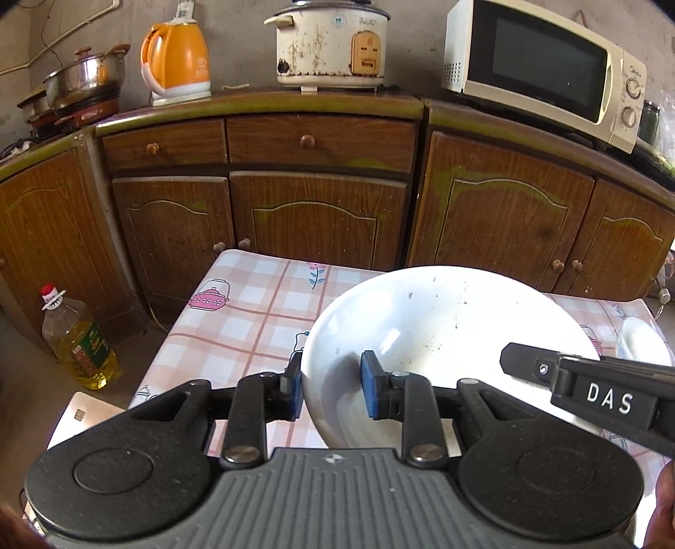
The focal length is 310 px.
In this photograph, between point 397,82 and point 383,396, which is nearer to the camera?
point 383,396

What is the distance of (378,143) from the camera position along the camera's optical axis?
0.531 meters

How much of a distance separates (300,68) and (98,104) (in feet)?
2.092

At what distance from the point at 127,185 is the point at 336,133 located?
0.552 m

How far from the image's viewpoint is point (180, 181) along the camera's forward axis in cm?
62.6

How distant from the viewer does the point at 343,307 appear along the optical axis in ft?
0.549

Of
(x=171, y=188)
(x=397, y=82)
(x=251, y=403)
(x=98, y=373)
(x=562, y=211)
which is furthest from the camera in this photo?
(x=397, y=82)

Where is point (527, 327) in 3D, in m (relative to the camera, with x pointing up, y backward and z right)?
(-0.023, -0.159, 0.113)

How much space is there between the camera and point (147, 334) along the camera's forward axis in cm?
93.9

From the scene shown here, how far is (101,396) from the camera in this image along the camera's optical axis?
2.396 feet

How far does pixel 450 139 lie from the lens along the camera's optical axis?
19.43 inches

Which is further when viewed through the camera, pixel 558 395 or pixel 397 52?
pixel 397 52

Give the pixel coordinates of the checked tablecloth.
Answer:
[253,313]

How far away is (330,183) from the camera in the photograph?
1.963 ft

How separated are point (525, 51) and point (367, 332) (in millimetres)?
649

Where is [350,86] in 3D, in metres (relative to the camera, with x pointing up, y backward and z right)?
(0.448, -0.599, 0.033)

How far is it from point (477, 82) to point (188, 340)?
2.188ft

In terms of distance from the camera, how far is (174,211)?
2.216ft
